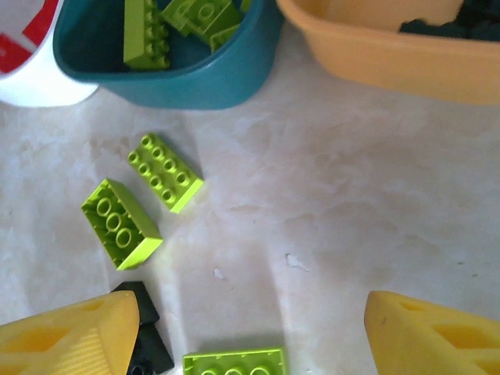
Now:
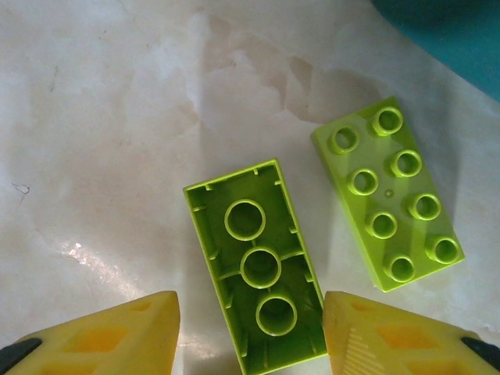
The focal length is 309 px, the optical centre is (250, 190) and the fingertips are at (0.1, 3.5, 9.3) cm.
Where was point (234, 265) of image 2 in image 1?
[104, 227]
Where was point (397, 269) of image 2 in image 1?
[169, 197]
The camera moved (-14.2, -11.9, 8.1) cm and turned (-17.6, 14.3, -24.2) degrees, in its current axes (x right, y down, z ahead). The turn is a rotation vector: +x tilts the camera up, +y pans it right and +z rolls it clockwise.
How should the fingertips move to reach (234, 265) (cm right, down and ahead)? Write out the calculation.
In image 1: (104, 227)
Lens distortion: small
With the camera's turn undone = (104, 227) rotated by (17.6, -14.3, 24.2) degrees = (5, 34)
Parallax in y = 34 - 265 = -231 px
Pixels from centre = 34 - 190 = -156 px
Depth = (focal length * move down - pixels from centre * move ahead) / parallax = (309 * (-11.9) - (-156) * 8.1) / (-231) = (-3677.1 - (-1263.6)) / (-231) = -2413.5 / (-231) = 10.4 cm
Right of the camera = (x - centre x) * depth / focal length = (234 - 250) * 10.4 / 309 = -0.5 cm
Down from the camera = (y - centre y) * depth / focal length = (265 - 190) * 10.4 / 309 = 2.5 cm
Offset = (right, down, depth) - fingertips = (-0.5, 2.5, 10.4) - (0.1, 3.5, 9.3) = (-0.6, -1.0, 1.1) cm
If I closed now, would that point be between the fingertips? maybe
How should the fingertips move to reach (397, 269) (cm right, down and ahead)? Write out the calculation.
In image 1: (169, 197)
Lens distortion: small
With the camera's turn undone = (169, 197) rotated by (17.6, -14.3, 24.2) degrees = (100, 39)
Parallax in x = 100 - 397 = -297 px
Pixels from centre = 100 - 250 = -150 px
Depth = (focal length * move right - pixels from centre * move ahead) / parallax = (309 * (-14.2) - (-150) * 8.1) / (-297) = (-4387.8 - (-1215)) / (-297) = -3172.8 / (-297) = 10.7 cm
Right of the camera = (x - centre x) * depth / focal length = (397 - 250) * 10.7 / 309 = 5.1 cm
Down from the camera = (y - centre y) * depth / focal length = (269 - 190) * 10.7 / 309 = 2.7 cm
Offset = (right, down, depth) - fingertips = (5.1, 2.7, 10.7) - (0.1, 3.5, 9.3) = (5.0, -0.8, 1.4) cm
If I closed now, would that point be between the fingertips? no
